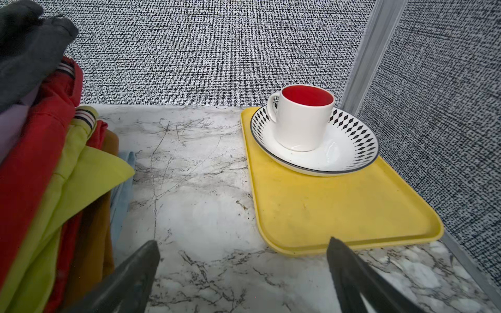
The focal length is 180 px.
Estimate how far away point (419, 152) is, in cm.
31.3
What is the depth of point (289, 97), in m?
0.302
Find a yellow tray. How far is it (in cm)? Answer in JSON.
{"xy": [339, 211], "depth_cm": 22.5}
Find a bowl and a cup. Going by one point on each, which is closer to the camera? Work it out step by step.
Bowl: at (339, 151), depth ≈ 30.4 cm
Cup: at (304, 119), depth ≈ 26.1 cm
Compare the depths: 26.1 < 30.4
Closer to the camera: cup
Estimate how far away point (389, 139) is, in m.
0.374
